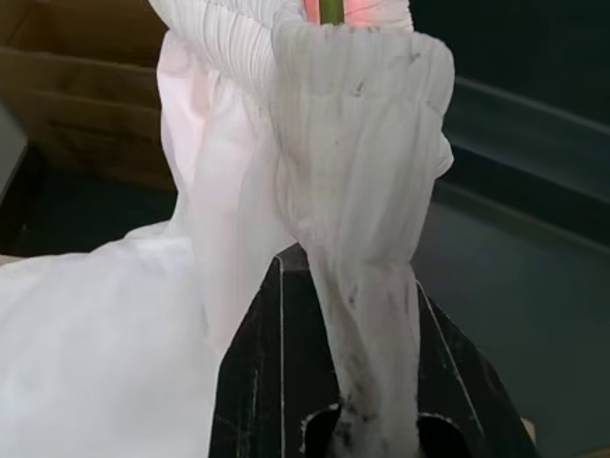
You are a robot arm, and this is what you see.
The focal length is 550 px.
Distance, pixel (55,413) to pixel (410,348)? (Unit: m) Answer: 0.252m
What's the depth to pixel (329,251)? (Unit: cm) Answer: 6.7cm
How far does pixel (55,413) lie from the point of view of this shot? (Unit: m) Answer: 0.264m
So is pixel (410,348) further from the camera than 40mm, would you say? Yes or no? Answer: yes
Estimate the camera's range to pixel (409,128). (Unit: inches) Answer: 2.5in
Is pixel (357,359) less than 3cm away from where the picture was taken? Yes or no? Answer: no
